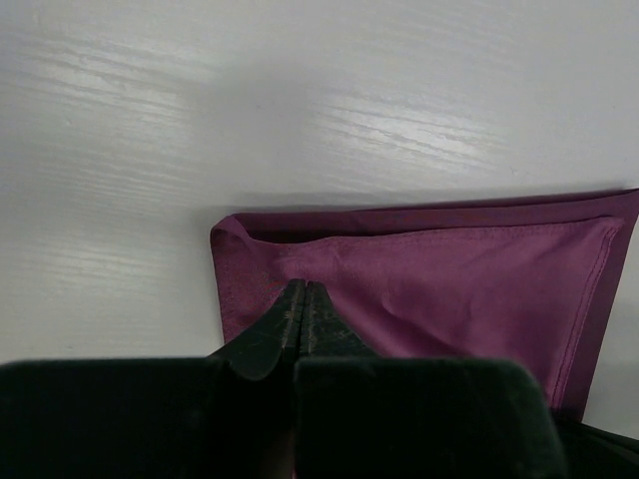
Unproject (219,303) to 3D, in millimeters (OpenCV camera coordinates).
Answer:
(-53, 30, 202)

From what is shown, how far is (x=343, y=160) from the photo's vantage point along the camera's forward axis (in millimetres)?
194

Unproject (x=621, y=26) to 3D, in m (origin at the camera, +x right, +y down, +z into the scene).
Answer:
(0.155, -0.114, 0.201)

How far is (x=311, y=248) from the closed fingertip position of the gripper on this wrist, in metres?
0.056

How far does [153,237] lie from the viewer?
0.606 ft

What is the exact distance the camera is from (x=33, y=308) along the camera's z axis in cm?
18.3

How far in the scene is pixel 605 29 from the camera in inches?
7.90

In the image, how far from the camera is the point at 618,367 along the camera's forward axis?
28.9cm

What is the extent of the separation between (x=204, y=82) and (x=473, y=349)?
0.716 feet

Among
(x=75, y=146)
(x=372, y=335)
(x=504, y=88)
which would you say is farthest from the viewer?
(x=372, y=335)

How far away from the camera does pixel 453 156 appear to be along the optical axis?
0.678ft

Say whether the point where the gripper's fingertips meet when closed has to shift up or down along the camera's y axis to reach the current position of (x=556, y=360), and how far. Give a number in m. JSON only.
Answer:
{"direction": "down", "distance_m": 0.064}

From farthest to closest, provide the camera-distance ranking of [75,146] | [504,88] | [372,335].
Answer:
[372,335] > [504,88] > [75,146]

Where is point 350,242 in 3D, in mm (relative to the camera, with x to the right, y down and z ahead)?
(15, -1, 208)

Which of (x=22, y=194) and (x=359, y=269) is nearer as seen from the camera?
(x=22, y=194)

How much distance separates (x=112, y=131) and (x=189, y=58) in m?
0.046

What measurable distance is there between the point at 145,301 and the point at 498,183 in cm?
19.9

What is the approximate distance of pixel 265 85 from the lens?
0.574 ft

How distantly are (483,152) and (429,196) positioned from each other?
0.037 metres

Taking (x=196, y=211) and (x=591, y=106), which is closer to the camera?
(x=196, y=211)

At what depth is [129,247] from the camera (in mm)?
184

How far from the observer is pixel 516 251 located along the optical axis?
0.231 meters

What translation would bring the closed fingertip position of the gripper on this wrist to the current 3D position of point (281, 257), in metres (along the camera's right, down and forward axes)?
(-0.015, -0.010, 0.050)

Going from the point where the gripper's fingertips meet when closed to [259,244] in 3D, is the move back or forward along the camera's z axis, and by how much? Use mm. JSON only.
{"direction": "forward", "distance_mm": 45}

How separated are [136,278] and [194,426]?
0.177 m

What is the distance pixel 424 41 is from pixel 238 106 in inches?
3.69

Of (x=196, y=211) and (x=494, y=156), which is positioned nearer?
(x=196, y=211)
